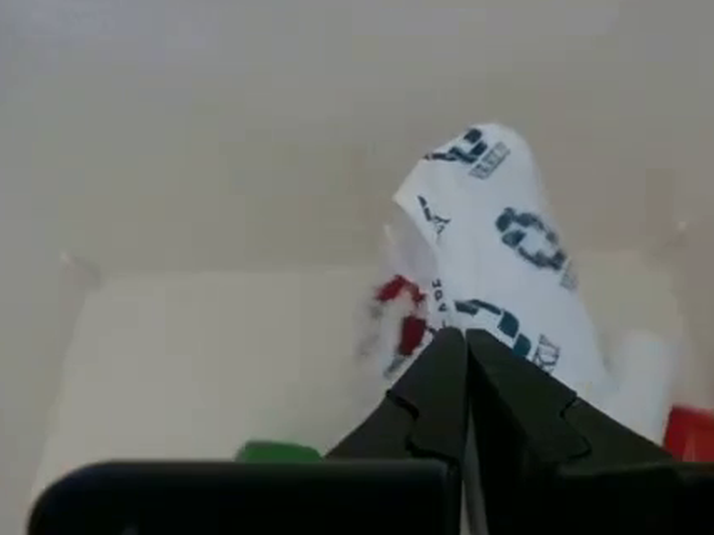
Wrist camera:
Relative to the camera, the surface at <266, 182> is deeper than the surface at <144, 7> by 0.065 m.
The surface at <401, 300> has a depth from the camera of 0.132 m.
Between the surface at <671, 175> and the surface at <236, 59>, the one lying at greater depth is the surface at <671, 175>.
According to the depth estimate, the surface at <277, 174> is 0.235 m from the camera.
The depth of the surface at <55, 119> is 0.211 m.
